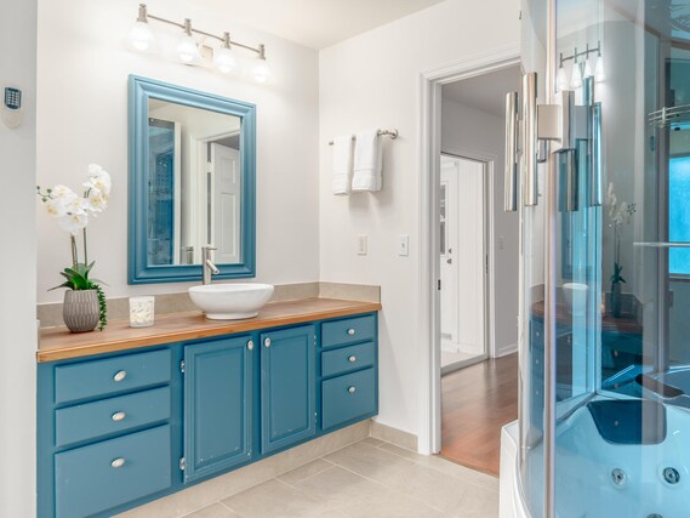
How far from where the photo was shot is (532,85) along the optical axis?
1093mm

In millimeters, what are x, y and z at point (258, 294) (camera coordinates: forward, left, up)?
(2294, 401, -164)

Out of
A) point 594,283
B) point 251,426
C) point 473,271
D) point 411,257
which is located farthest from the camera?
point 473,271

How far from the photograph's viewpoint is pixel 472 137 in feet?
14.6

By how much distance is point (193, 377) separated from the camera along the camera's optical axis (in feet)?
6.71

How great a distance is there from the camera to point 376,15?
2687 millimetres

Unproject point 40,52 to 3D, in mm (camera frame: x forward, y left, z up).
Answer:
(2083, 1270, 862)

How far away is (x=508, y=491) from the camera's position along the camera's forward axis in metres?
1.45

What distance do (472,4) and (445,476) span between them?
2354 mm

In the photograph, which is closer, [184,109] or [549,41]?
[549,41]

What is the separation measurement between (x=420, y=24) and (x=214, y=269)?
1.73 metres

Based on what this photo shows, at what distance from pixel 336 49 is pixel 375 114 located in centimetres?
56

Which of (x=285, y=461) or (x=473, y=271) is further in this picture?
(x=473, y=271)

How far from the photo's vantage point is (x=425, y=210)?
104 inches

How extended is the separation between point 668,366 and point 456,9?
6.76ft

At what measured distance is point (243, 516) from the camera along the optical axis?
6.82ft

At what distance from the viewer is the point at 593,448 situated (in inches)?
45.4

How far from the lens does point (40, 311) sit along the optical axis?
2074mm

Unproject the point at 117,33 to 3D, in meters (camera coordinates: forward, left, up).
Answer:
(2.29, 1.05, 1.04)

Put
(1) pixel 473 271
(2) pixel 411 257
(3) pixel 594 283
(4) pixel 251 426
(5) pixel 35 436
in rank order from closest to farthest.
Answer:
(3) pixel 594 283 → (5) pixel 35 436 → (4) pixel 251 426 → (2) pixel 411 257 → (1) pixel 473 271

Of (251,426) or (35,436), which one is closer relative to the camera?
(35,436)

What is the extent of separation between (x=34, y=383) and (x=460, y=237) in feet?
12.9

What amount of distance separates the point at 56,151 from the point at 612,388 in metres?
2.25
